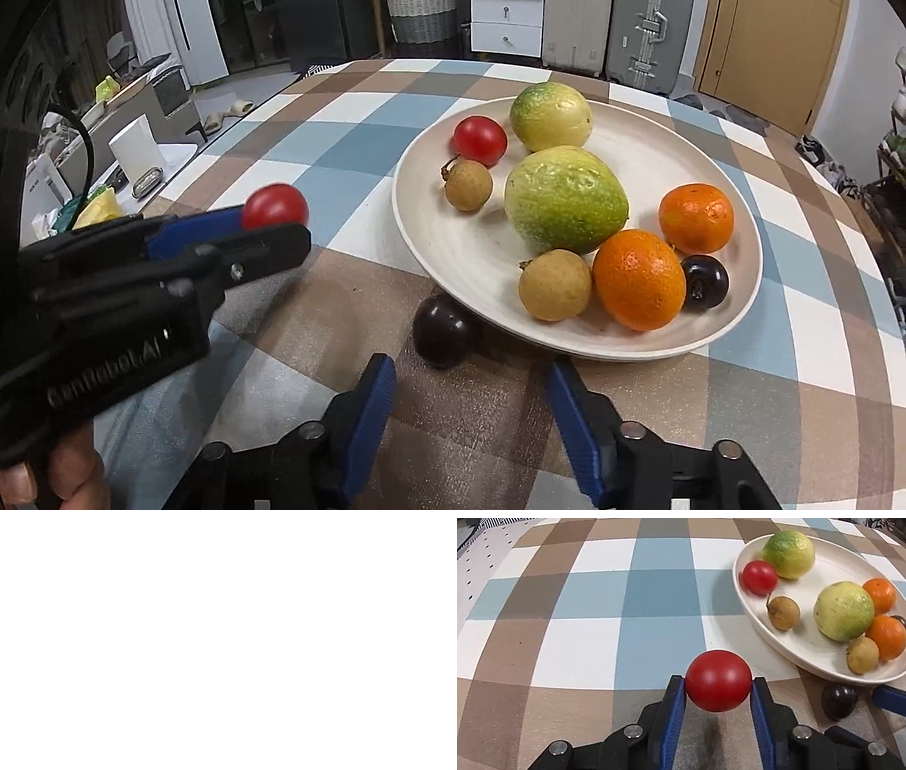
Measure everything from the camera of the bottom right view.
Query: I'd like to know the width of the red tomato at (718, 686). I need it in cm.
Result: Around 3.1 centimetres across.
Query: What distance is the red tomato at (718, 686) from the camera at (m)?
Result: About 0.108 metres.
